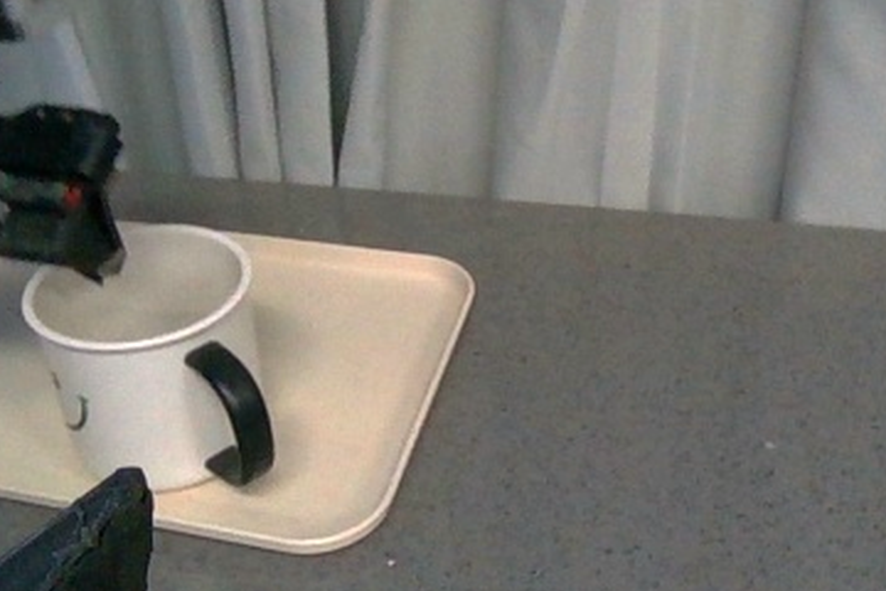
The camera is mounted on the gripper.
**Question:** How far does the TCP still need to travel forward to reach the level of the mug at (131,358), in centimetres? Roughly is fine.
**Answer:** approx. 24 cm

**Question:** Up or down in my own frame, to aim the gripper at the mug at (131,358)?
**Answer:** down

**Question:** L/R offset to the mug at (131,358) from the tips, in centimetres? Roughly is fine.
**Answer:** left by 14 cm

